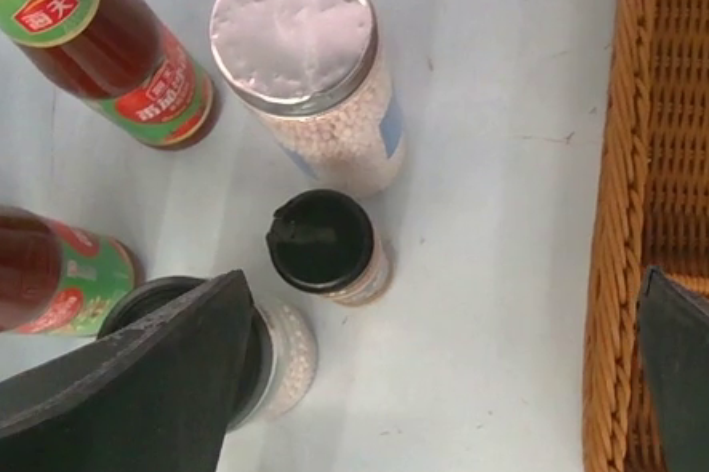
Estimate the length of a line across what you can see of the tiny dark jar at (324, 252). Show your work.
Real size ≈ 4.0 cm
Opposite edges: (280, 276), (374, 227)
Size in pixels = √((374 - 280)² + (276 - 227)²) = 106 px
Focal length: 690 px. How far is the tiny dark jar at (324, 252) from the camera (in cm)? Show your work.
Depth = focal length · real size / size in pixels = 690 · 4.0 / 106 = 26.0 cm
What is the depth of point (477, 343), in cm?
36.0
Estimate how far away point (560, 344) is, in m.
0.360
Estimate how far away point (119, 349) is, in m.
0.100
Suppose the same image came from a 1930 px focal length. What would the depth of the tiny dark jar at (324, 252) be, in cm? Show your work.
Depth = focal length · real size / size in pixels = 1930 · 4.0 / 106 = 72.8 cm
